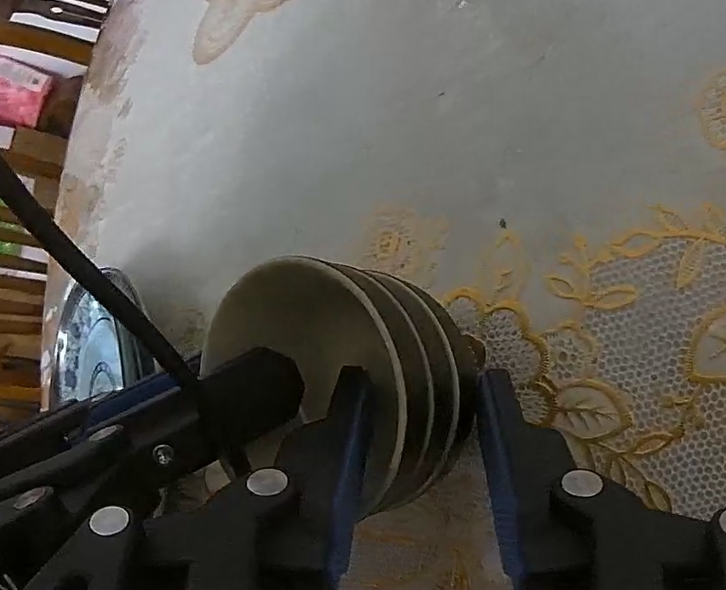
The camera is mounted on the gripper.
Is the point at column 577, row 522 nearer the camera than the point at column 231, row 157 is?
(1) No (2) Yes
2
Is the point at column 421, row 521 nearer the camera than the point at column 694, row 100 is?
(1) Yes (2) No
2
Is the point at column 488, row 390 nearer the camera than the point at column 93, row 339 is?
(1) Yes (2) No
1
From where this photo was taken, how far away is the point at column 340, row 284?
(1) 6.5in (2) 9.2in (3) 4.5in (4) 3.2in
3
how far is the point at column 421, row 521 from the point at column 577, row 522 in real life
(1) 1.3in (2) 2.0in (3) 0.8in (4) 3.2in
4
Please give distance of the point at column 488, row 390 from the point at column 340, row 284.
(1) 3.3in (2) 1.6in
2
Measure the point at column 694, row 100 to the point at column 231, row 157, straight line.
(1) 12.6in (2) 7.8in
2
